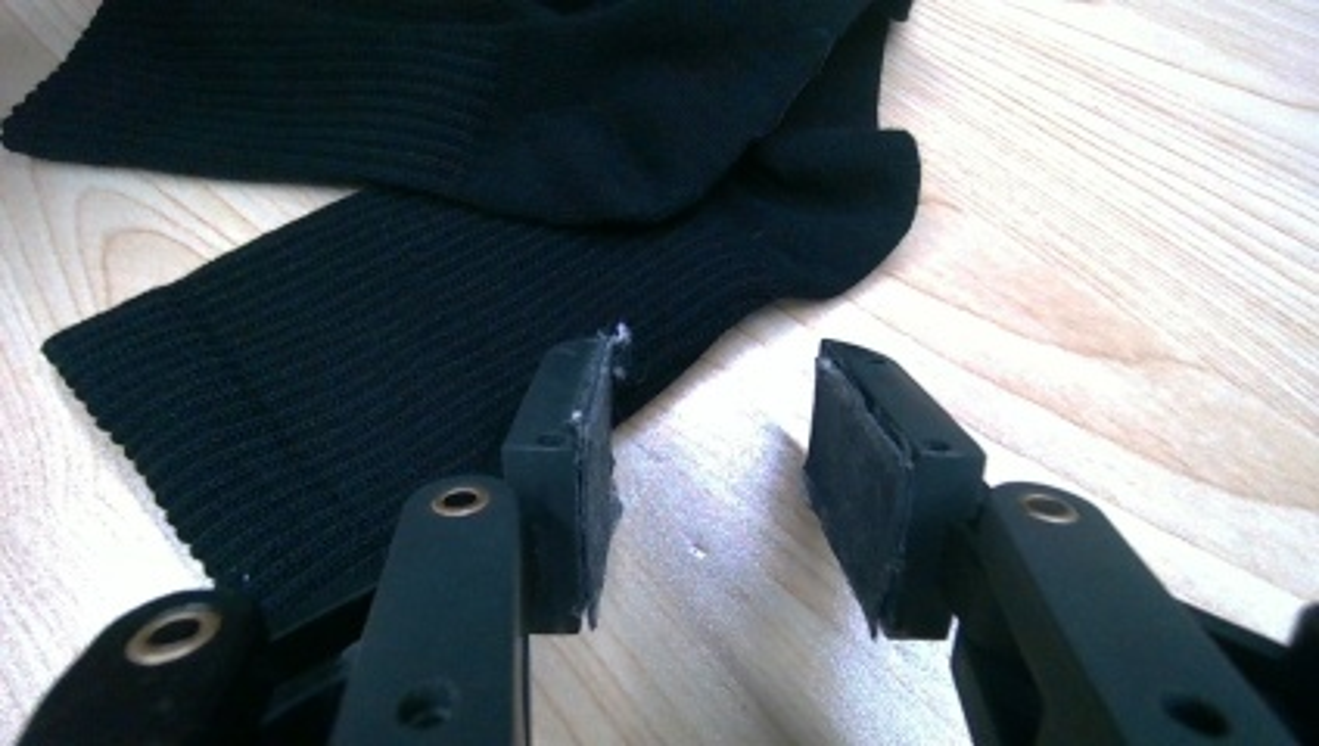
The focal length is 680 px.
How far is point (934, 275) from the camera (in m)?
0.131
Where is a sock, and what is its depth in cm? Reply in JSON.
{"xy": [303, 380], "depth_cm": 10.0}
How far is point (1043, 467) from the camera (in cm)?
11.1
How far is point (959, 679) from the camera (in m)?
0.070
